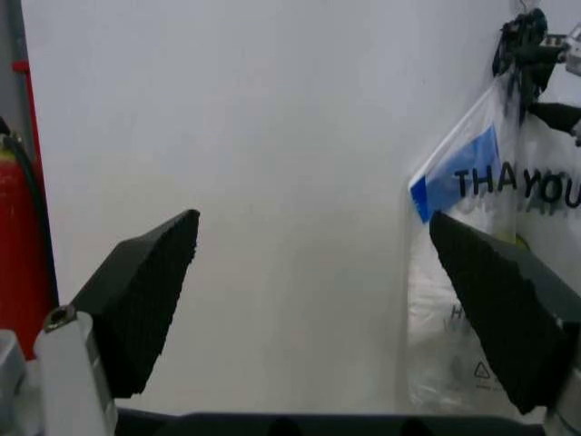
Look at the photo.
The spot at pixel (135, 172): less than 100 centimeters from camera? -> yep
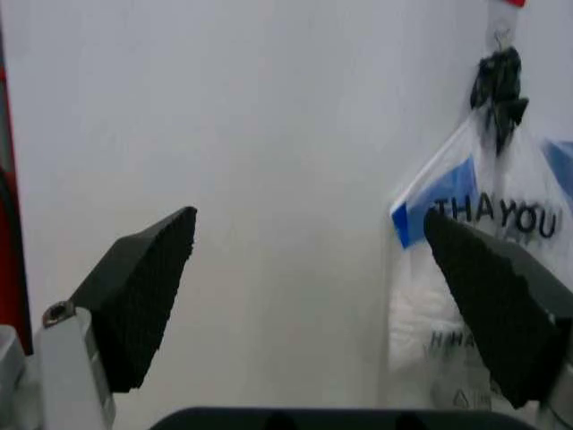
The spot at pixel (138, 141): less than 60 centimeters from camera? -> yep
